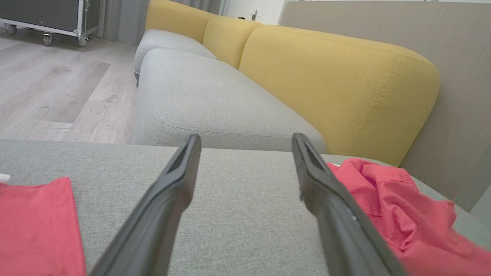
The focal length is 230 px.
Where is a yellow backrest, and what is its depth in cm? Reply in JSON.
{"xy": [357, 84], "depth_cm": 74.2}
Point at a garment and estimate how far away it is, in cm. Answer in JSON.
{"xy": [9, 238], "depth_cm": 15.9}
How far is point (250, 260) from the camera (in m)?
0.214
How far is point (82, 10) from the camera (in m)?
1.942
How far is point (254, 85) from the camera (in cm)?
108.9
